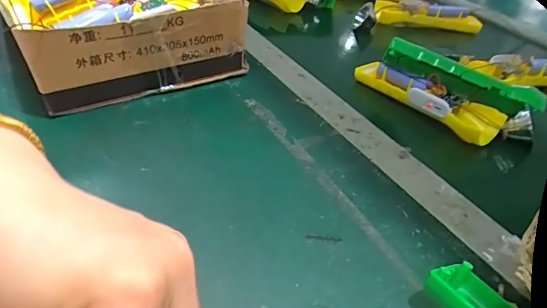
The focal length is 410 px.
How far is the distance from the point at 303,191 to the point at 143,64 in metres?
0.200

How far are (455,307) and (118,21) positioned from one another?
1.130 ft

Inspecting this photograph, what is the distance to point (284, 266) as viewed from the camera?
0.889 ft

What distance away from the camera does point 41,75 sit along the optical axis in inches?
14.36

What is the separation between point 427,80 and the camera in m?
0.436

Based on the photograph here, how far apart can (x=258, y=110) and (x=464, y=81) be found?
0.725 ft

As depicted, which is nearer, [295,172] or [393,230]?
[393,230]

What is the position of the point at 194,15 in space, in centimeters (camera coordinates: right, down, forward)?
(-7.6, -13.3, 39.4)

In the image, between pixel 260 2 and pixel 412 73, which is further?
pixel 260 2

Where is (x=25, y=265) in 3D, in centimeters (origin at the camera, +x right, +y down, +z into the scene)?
(-7.7, 3.4, 12.6)

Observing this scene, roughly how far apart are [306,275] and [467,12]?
0.565 metres

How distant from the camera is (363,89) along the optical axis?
49.1 cm

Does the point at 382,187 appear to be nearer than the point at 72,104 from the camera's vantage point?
Yes

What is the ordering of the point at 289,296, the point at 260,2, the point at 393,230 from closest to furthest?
the point at 289,296, the point at 393,230, the point at 260,2

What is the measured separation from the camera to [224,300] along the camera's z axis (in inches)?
9.82

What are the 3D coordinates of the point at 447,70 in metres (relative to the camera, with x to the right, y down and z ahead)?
(0.184, -0.089, 0.433)

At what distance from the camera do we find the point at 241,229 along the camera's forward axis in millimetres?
296

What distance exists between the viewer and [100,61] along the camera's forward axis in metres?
0.369

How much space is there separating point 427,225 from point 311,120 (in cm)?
15.1

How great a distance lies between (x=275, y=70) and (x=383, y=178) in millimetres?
206

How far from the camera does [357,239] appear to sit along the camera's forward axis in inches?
11.62

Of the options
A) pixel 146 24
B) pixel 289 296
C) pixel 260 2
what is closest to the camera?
pixel 289 296

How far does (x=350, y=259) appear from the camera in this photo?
281mm
